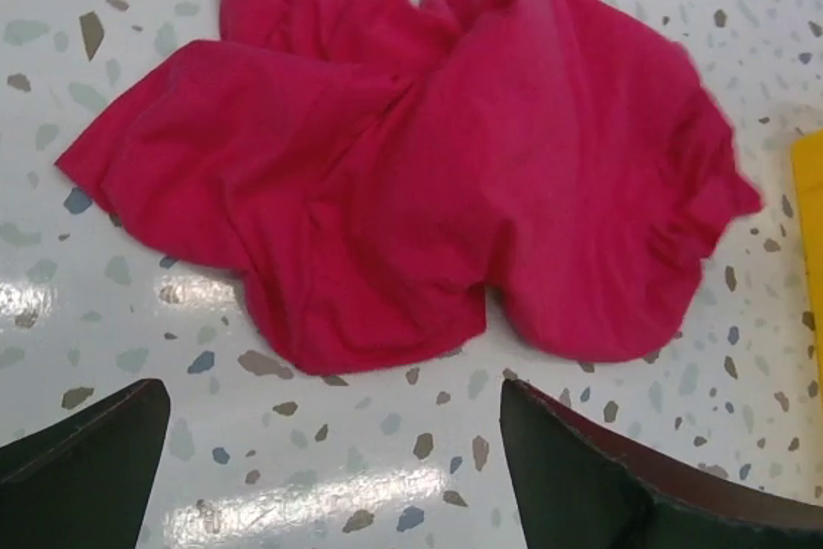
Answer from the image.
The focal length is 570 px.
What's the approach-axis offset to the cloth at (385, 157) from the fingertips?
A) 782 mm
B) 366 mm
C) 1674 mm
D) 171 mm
D
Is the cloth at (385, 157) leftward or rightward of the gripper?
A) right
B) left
A
